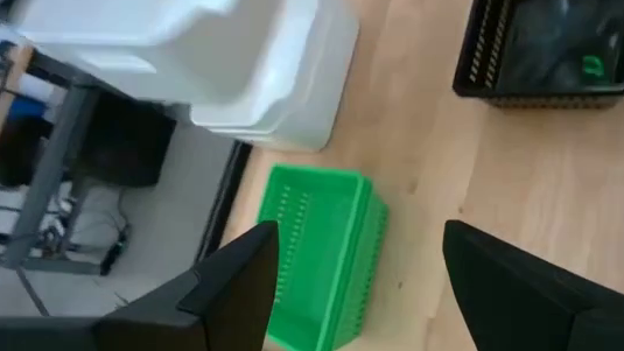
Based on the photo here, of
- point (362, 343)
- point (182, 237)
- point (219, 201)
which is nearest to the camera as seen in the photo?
point (362, 343)

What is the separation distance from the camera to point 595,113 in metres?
0.278

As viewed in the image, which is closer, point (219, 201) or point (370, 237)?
point (370, 237)

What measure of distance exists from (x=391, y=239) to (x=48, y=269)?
248.6cm

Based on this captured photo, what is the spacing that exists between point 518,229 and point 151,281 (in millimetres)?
2027

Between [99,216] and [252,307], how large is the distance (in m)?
2.756

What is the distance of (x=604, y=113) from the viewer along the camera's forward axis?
27.4cm

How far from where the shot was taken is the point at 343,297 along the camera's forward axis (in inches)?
11.77

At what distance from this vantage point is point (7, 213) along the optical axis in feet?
7.590

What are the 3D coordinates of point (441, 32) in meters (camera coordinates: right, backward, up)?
(0.135, -0.388, 0.150)

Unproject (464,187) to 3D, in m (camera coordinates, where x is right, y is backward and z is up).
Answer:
(0.134, -0.326, -0.010)

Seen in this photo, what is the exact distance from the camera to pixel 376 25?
0.450m

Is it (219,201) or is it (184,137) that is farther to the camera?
(184,137)

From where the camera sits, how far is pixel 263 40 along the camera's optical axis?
0.368m

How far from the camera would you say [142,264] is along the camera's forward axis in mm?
2080

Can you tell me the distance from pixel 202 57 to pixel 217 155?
165.3cm

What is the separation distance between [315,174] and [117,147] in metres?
2.073

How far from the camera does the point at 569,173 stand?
278 mm

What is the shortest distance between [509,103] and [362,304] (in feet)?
0.687

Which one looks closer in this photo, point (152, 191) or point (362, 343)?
point (362, 343)

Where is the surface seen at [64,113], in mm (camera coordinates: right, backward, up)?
(-1254, -1957, 314)

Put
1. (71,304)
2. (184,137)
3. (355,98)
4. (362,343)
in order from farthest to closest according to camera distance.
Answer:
(71,304) → (184,137) → (355,98) → (362,343)

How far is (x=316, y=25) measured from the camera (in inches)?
15.33
